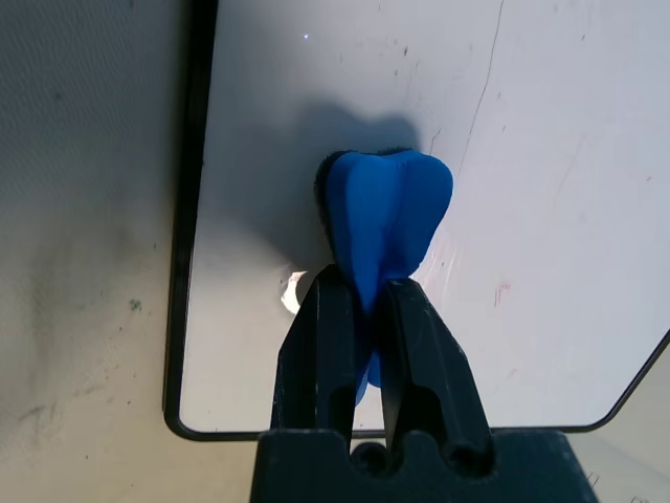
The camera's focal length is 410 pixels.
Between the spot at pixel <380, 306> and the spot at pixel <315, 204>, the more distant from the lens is the spot at pixel <315, 204>.
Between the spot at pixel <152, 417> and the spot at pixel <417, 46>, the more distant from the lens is the spot at pixel <152, 417>.
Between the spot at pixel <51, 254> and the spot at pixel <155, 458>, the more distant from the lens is the spot at pixel <155, 458>.
